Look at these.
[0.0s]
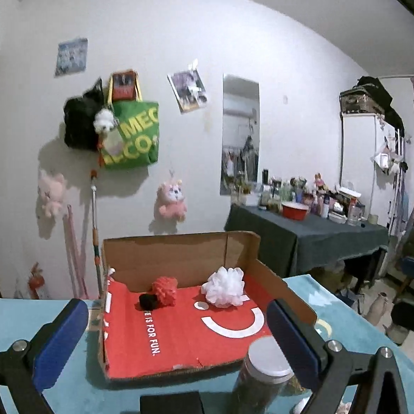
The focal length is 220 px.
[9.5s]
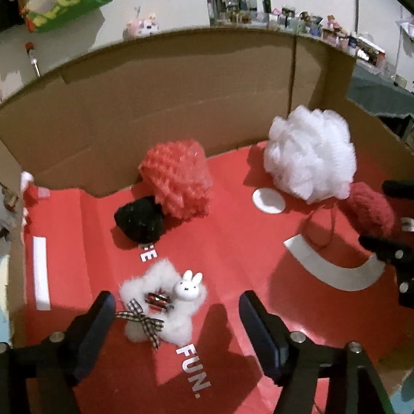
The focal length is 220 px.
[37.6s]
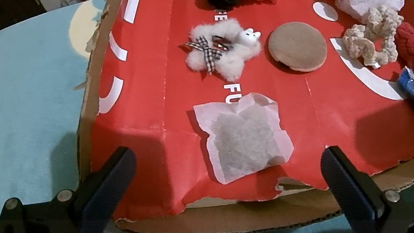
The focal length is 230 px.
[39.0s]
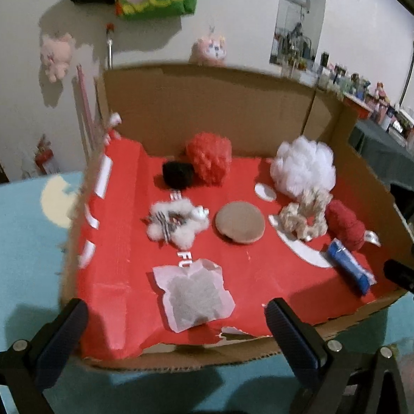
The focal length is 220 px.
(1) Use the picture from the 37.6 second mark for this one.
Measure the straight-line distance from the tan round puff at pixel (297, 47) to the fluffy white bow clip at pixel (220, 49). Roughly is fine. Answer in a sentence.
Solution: The tan round puff at pixel (297, 47) and the fluffy white bow clip at pixel (220, 49) are 7 centimetres apart.
